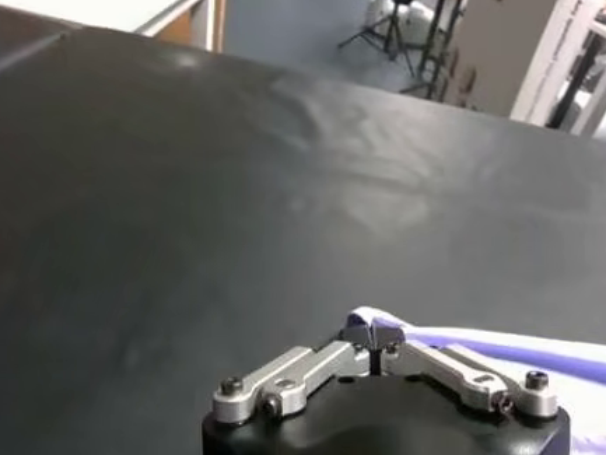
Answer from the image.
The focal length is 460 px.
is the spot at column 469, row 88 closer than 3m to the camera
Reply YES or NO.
YES.
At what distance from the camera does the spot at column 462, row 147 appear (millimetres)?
Depth: 430mm.
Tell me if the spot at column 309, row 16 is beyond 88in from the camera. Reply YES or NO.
YES.
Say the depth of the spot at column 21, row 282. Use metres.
I'd say 0.234m.
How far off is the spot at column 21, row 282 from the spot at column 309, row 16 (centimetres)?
Best guess: 390.2cm.
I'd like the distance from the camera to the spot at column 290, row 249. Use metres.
0.282m.
